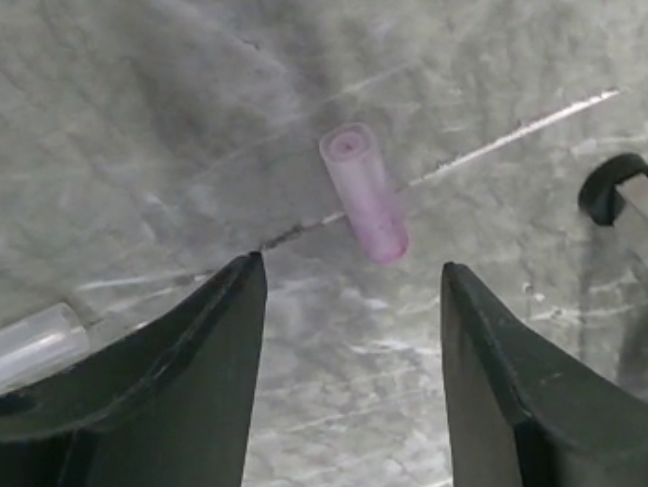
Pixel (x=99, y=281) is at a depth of 17 cm.
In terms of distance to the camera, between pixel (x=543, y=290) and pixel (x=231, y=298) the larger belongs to pixel (x=543, y=290).
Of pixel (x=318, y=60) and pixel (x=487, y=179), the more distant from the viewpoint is pixel (x=487, y=179).
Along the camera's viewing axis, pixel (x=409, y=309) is 22 cm out.
